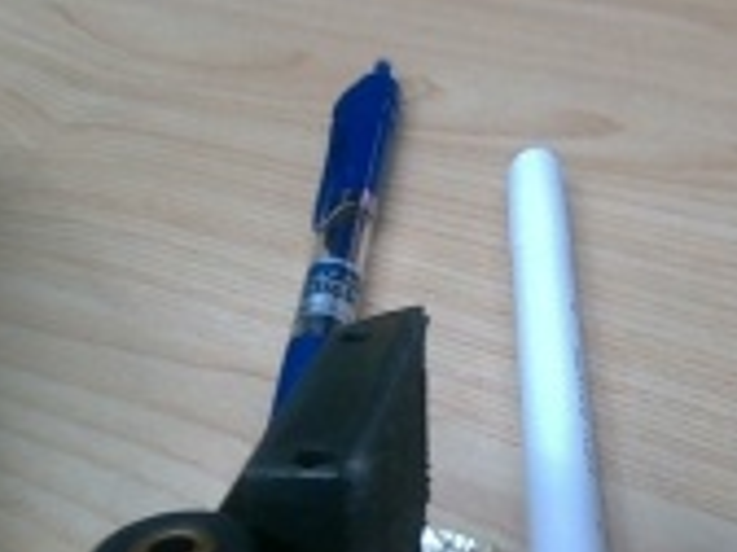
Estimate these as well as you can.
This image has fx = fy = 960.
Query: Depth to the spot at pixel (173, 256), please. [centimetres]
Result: 22.8 centimetres
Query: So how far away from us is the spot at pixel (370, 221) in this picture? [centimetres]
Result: 21.5 centimetres
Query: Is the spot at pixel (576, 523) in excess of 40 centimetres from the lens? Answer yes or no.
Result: no
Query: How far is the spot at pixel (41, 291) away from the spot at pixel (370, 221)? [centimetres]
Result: 7.6 centimetres
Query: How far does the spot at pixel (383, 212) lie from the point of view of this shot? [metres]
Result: 0.224 metres
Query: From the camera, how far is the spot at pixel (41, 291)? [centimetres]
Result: 22.8 centimetres
